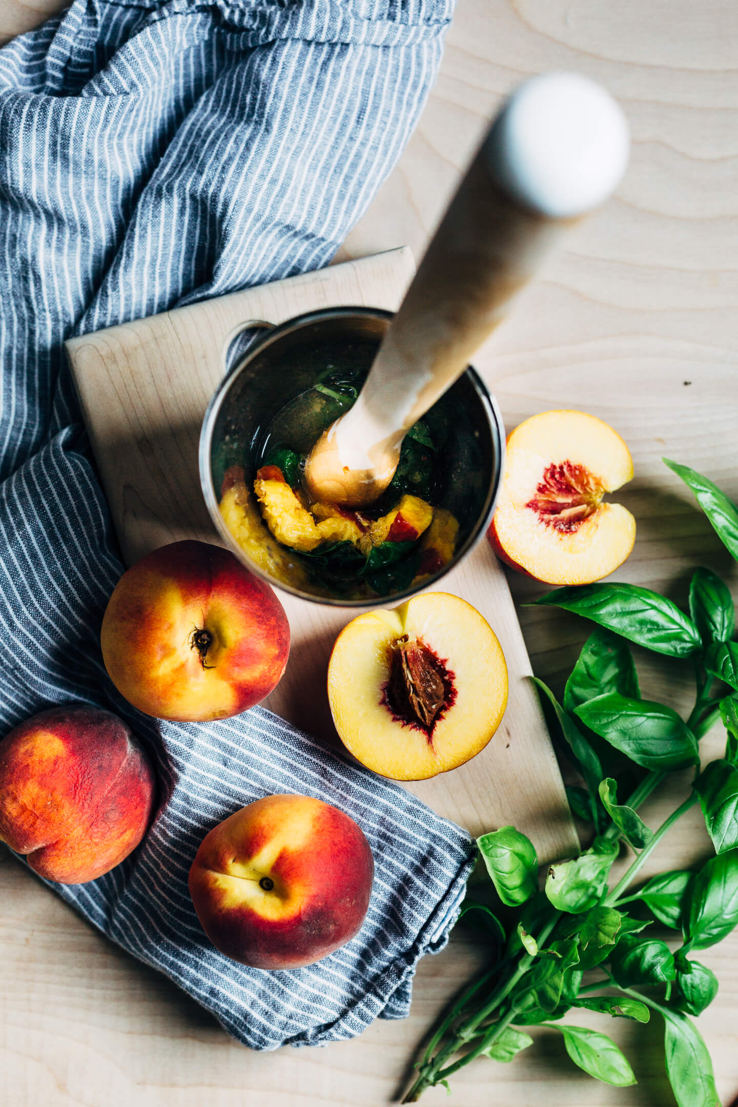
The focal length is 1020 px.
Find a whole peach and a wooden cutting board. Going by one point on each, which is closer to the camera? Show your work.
Whole peach: at (193, 634), depth ≈ 38.9 cm
Wooden cutting board: at (168, 508), depth ≈ 44.8 cm
Comparison: 38.9 < 44.8
Closer to the camera: whole peach
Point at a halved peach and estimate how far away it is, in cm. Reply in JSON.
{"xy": [418, 685], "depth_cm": 43.0}
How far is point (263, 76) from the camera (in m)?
0.44
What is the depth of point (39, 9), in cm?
46.8
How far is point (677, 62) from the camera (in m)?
0.48
